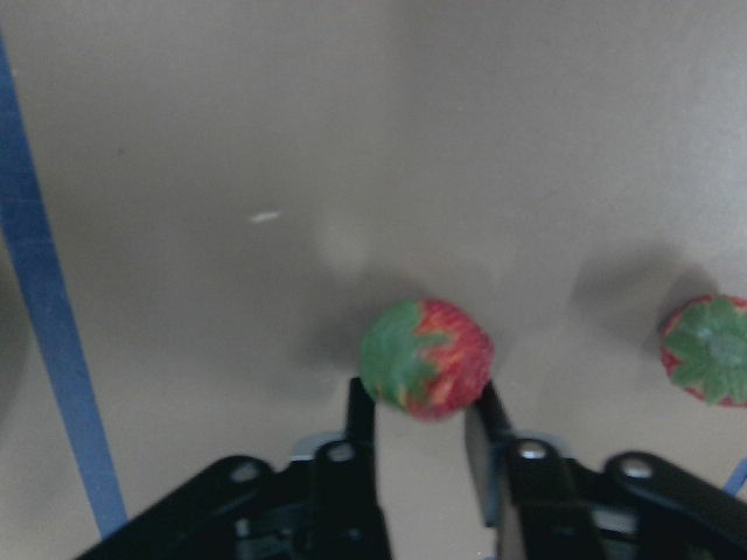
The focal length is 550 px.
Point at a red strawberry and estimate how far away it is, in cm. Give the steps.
Pixel: (426, 356)
Endpoints: (369, 331), (485, 384)
Apparent size = √((485 − 369)² + (384 − 331)²) = 128 px
True size ≈ 3.1 cm
Depth = focal length × true size ÷ apparent size = 550 × 3.1 ÷ 128 = 13.3 cm
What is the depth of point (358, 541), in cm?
8.0
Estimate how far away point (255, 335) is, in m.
0.142
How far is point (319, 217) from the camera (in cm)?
12.5
